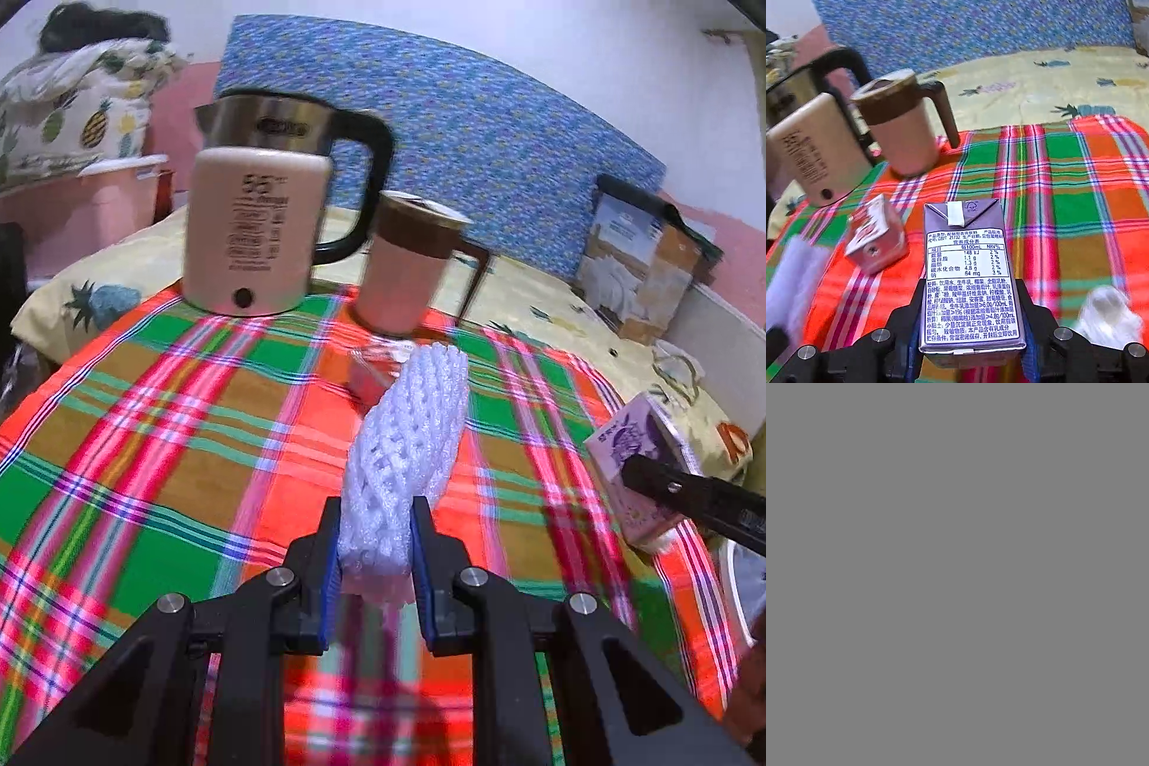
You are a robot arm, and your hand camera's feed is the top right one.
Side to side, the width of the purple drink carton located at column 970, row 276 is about 35 mm.
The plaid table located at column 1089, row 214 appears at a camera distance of 214 mm.
